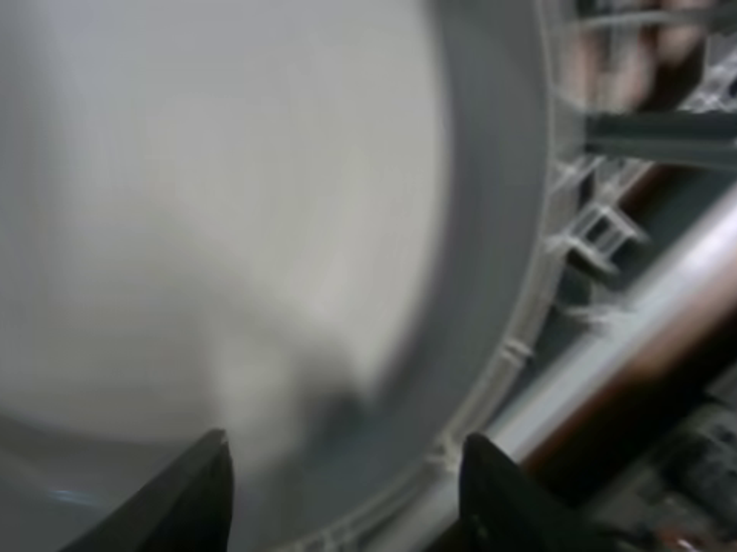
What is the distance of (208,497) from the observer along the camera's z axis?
78 mm

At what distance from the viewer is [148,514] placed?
61 millimetres

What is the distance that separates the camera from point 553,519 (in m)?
0.064

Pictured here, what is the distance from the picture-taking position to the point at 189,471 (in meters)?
0.073

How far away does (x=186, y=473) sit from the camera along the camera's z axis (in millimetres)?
72

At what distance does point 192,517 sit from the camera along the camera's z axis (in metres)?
0.071
